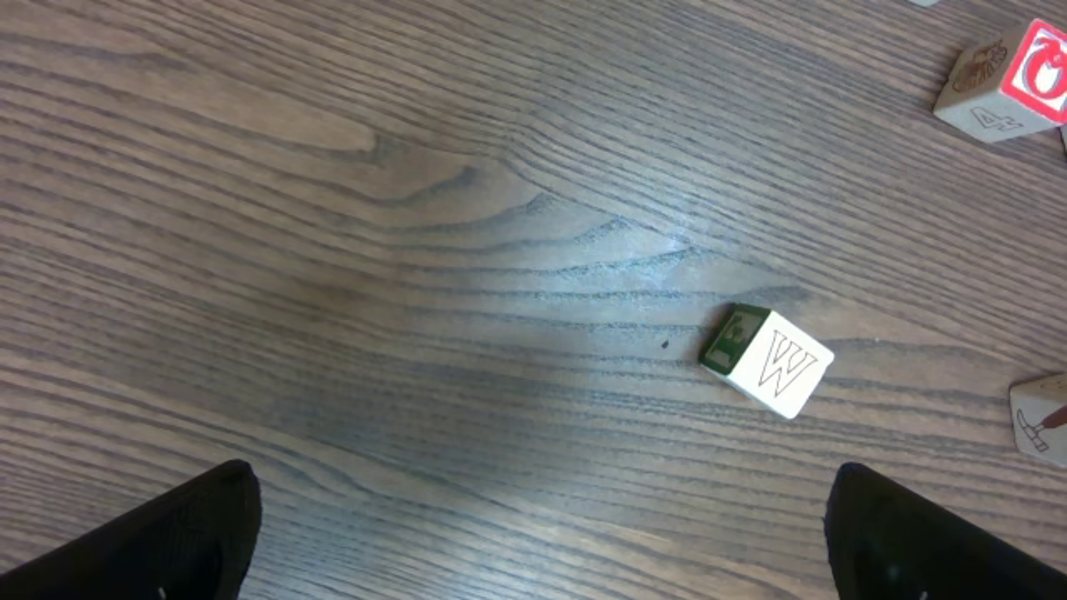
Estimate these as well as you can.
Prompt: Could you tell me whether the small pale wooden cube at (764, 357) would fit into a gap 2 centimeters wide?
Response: No.

